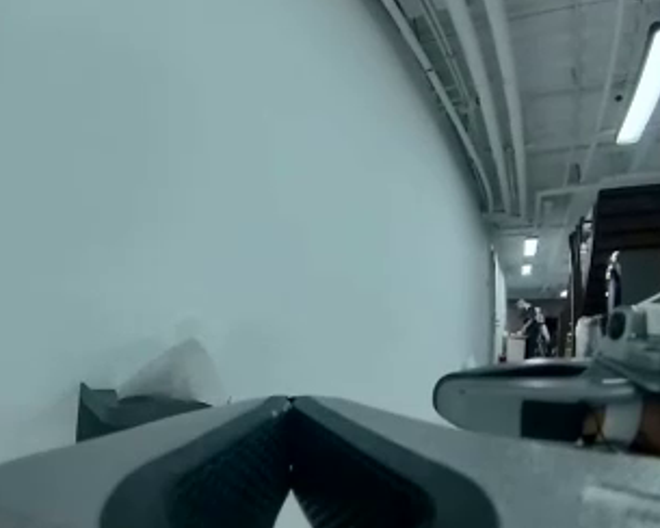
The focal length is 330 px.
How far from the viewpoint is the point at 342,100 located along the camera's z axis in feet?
3.05

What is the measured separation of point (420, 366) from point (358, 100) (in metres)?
1.17

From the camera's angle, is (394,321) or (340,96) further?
(394,321)

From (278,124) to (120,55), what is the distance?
36.2 centimetres

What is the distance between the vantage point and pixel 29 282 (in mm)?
270

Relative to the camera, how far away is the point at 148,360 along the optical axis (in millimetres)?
403

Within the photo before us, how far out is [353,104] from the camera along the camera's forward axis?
991 millimetres

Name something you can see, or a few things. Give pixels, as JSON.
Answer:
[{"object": "holder", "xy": [126, 410]}]

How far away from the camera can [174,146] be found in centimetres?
43.6

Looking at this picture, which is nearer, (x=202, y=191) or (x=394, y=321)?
(x=202, y=191)

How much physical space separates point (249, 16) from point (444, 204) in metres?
1.71

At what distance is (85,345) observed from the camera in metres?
0.33

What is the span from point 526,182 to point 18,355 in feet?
13.21

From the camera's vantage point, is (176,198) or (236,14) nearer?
(176,198)

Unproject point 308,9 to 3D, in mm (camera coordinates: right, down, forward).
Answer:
(-42, -740, 787)

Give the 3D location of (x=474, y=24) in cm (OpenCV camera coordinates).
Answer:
(80.5, -121.7, 141.0)

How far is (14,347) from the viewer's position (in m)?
0.25

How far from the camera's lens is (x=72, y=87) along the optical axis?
29.4 cm
